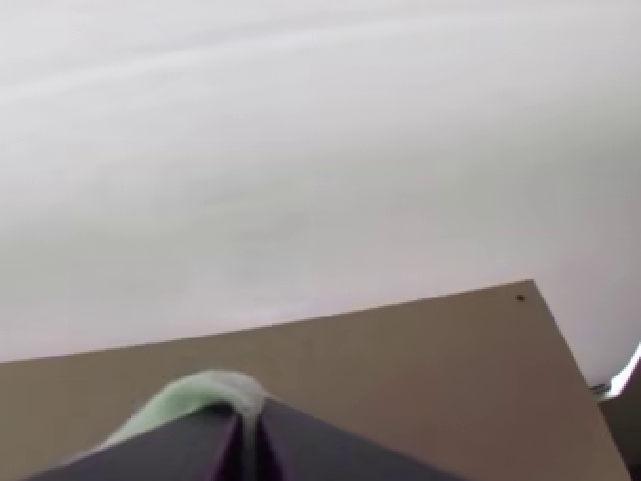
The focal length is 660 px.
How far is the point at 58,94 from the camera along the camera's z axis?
41.7 cm

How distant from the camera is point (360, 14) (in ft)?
1.412

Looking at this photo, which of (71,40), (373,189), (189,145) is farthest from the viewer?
(373,189)

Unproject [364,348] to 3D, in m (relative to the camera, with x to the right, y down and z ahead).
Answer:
(0.037, 0.089, 0.533)

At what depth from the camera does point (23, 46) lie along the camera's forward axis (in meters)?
0.387

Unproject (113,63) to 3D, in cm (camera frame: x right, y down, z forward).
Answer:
(-13.7, -12.0, 41.2)

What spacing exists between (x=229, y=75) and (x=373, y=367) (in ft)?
0.833

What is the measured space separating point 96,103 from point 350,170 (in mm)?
203

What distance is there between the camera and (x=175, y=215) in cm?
50.7

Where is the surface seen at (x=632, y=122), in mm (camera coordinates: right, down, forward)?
(291, -108, 550)

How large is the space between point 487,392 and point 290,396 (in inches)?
6.13

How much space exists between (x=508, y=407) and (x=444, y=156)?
0.680 ft

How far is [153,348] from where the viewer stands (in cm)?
53.8

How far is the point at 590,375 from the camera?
0.852 meters

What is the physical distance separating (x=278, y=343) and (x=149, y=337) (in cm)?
13.1

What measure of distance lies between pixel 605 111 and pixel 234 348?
0.384 metres

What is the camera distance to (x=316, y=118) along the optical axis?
1.570ft

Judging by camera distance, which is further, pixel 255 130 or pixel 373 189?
pixel 373 189

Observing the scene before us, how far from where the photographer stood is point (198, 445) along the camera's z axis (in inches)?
3.04

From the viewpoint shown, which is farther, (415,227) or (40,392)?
(415,227)

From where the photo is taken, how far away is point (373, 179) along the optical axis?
52.7cm

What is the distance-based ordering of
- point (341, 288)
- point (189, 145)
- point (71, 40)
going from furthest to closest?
point (341, 288)
point (189, 145)
point (71, 40)
